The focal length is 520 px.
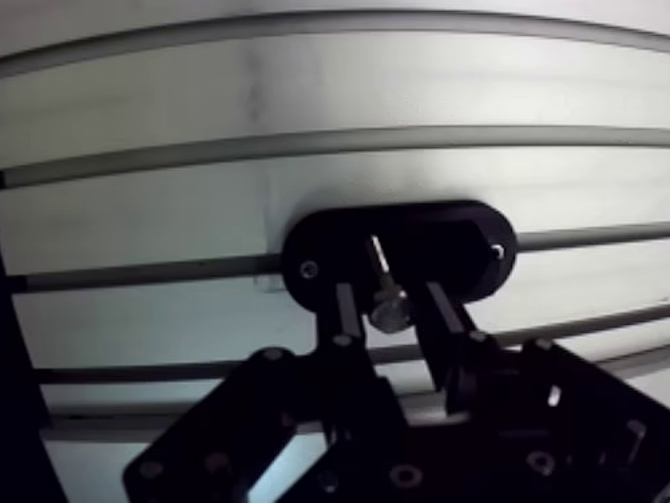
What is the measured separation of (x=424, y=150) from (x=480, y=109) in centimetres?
3.1

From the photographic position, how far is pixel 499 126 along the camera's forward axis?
0.217m

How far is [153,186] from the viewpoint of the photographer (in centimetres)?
20.2

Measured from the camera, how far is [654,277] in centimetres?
24.7

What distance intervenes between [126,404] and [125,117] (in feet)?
0.454

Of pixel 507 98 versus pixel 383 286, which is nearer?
pixel 383 286

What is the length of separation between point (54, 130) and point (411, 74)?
0.496 ft

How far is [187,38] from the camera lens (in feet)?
0.623

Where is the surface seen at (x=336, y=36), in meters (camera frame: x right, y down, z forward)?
(0.001, -0.086, 0.193)

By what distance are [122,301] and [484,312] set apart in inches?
6.63

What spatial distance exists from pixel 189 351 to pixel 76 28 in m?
0.151

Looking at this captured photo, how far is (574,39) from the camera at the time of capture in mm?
207

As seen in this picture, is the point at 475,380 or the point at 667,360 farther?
the point at 667,360

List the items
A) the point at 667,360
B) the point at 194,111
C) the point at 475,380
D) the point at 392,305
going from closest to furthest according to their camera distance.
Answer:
the point at 475,380 → the point at 392,305 → the point at 194,111 → the point at 667,360

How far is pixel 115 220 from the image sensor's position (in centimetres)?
20.4

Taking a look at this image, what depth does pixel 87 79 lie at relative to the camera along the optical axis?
0.184m

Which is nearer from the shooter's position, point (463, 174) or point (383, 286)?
point (383, 286)

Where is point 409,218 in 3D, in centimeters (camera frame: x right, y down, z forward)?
(3.1, -1.3, 21.1)

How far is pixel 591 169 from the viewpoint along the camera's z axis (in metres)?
0.224

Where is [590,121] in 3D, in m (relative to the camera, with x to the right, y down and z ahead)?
(0.121, -0.061, 0.216)

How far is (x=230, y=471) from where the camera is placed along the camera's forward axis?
0.314ft

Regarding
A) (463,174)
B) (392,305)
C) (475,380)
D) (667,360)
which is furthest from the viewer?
(667,360)

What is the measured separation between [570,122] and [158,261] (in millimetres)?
196
